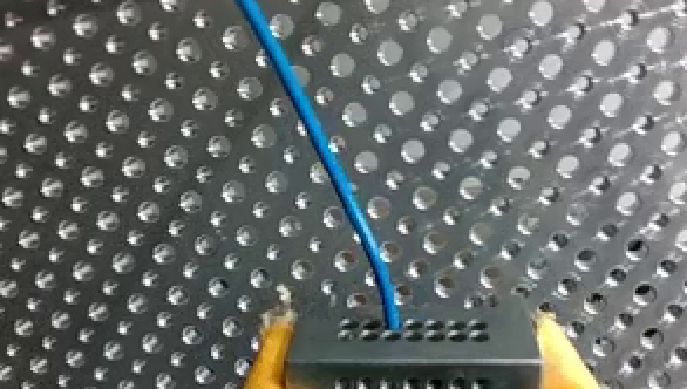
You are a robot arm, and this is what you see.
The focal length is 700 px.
**What's the z-distance of the black connector seen at (413, 350) from the camera in centimeters?**
11.2

**how far is the black connector seen at (413, 350) from point (191, 254) in real life
Answer in centimeters.**
22.3

**What's the depth of point (191, 254) in this frame in centimeters?**
32.0

**Verify: point (467, 190) has smaller depth from the camera than point (371, 355).**
no

**Does point (71, 371) or point (439, 228) sit farther from the camera?**
point (71, 371)

